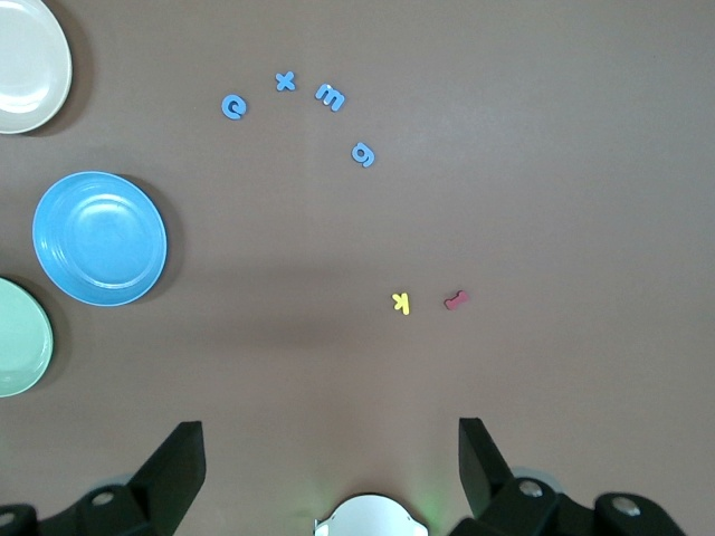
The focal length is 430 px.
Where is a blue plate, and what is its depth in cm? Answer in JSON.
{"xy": [97, 228], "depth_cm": 63.9}
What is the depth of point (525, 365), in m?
0.666
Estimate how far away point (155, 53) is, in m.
0.600
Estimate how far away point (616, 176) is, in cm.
60.9
